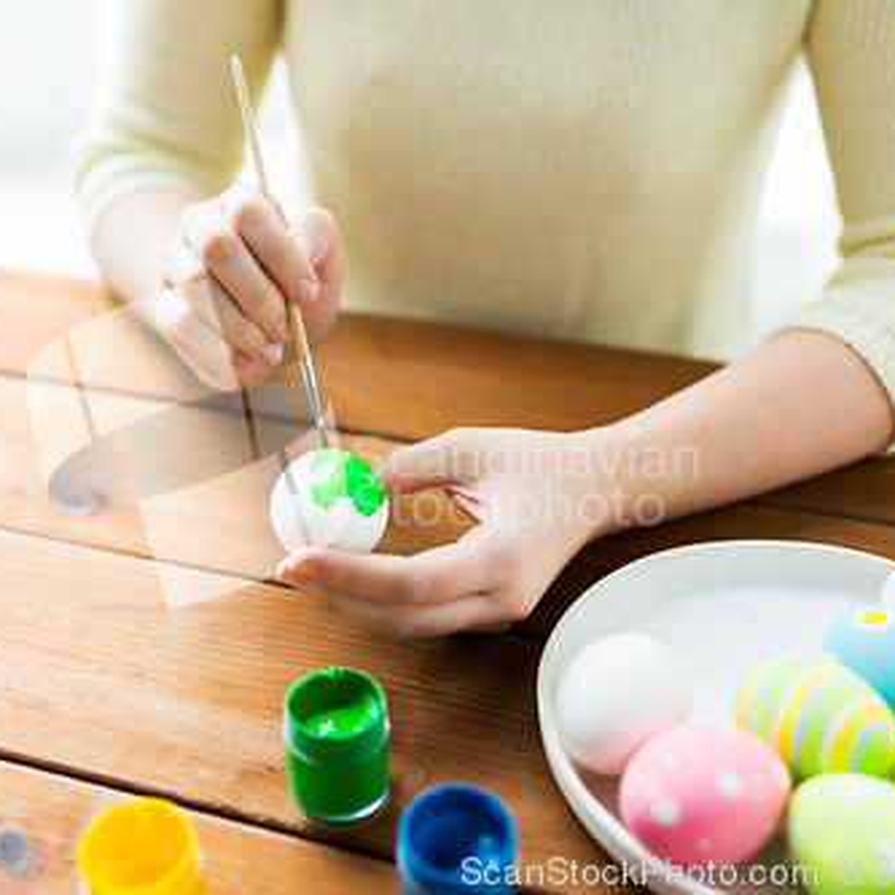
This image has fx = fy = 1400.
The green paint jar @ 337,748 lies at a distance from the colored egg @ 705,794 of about 116 millimetres.
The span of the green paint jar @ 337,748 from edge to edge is 33 millimetres.
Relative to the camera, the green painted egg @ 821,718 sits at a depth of 451 millimetres.
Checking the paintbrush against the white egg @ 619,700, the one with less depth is the white egg.
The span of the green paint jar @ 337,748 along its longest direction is 52 millimetres.
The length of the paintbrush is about 170 millimetres.
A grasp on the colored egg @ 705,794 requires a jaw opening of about 42 millimetres.
